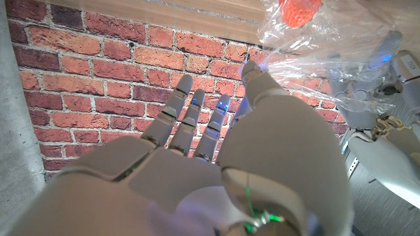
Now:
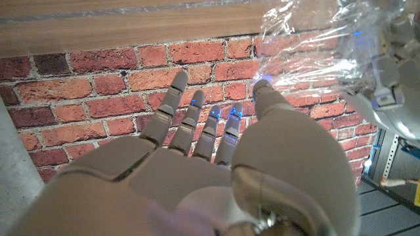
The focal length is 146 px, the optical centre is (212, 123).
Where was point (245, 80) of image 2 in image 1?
[235, 81]
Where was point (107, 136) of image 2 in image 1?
[105, 95]
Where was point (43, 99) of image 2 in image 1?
[52, 46]
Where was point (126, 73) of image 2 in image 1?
[134, 45]
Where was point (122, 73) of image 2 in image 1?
[130, 43]
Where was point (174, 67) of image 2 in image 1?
[176, 52]
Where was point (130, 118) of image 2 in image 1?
[128, 85]
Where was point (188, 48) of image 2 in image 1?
[193, 39]
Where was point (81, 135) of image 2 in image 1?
[80, 88]
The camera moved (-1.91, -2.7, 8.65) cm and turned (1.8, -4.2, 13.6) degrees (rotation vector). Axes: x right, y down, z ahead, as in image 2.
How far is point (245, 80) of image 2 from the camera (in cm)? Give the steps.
Match in image 1: (235, 81)
Lens distortion: small
Without the rotation = (235, 81) rotated by (-1.8, 4.2, -13.6) degrees = (236, 80)
Parallax in x = 236 - 245 = -9 px, too small to triangulate
Estimated depth ~ 55.6 cm
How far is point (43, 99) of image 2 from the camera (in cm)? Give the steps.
Match in image 1: (52, 46)
Lens distortion: small, but non-square pixels can throw off triangulation
Estimated depth ~ 45.7 cm
